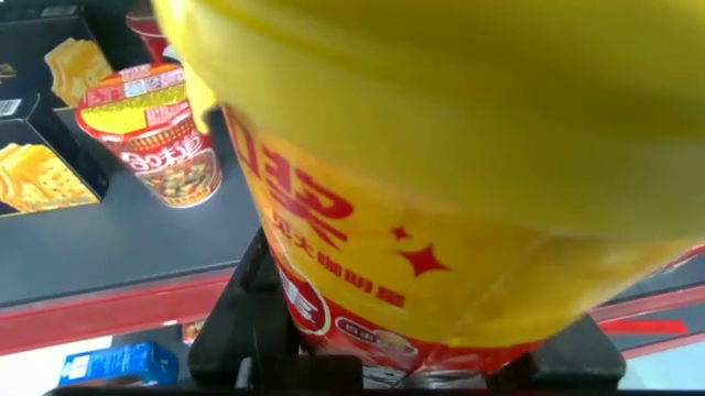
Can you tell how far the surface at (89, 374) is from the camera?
532 millimetres.

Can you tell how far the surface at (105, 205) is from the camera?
341 millimetres.

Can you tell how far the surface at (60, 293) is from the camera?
287 millimetres.

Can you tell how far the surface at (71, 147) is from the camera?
306 millimetres.

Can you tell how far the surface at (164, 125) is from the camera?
257 millimetres.

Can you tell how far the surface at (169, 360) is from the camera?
588 millimetres.

